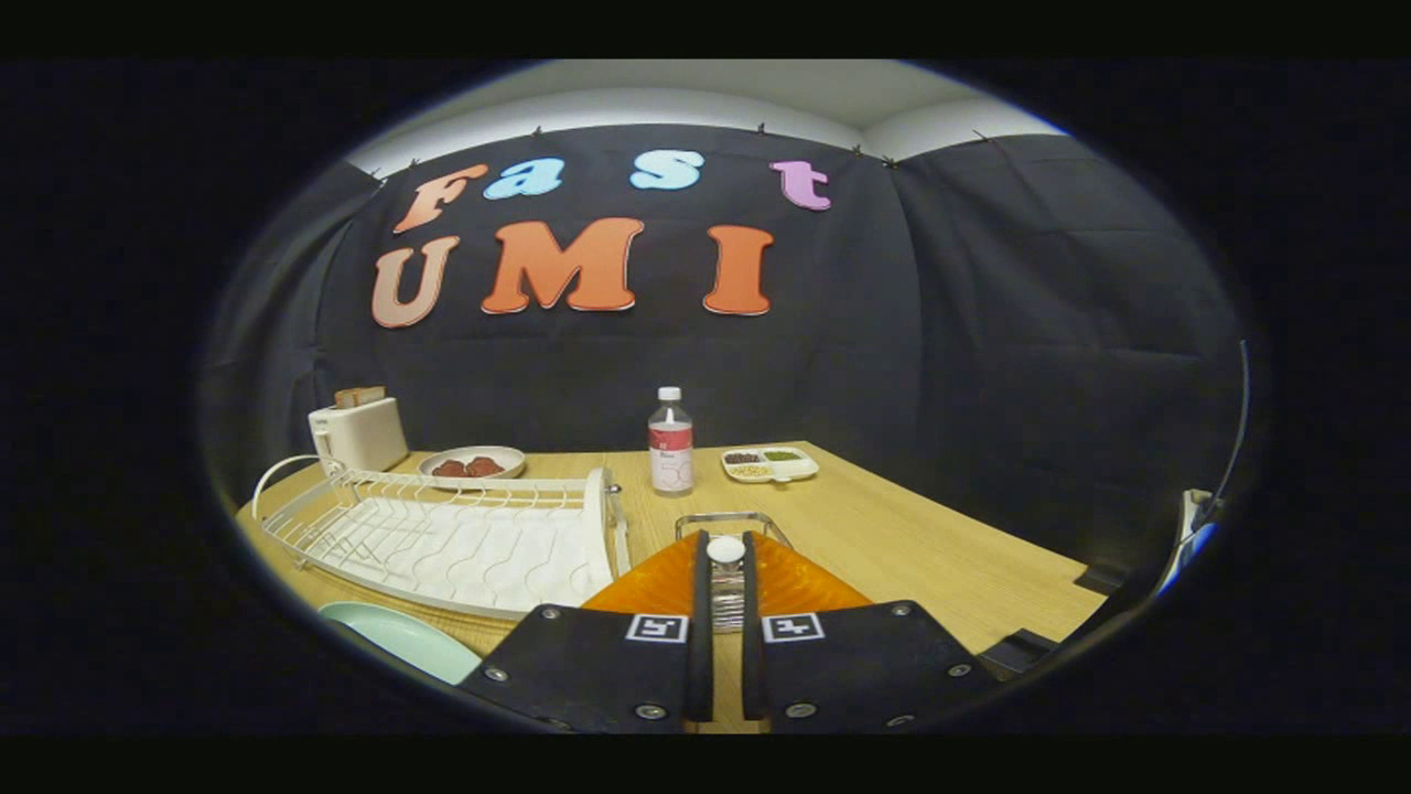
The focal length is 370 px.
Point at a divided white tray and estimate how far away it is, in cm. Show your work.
Position in the image: (769, 463)
Edges: (721, 464), (818, 464)
Size in pixels = 818 - 721 = 97 px
True size ~ 16.0 cm
Distance = focal length * true size / size in pixels = 370 * 16.0 / 97 = 61.0 cm
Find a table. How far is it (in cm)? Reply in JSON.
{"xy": [937, 551], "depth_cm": 32.1}
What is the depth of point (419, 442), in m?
0.67
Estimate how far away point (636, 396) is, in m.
0.70
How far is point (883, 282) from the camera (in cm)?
70.0
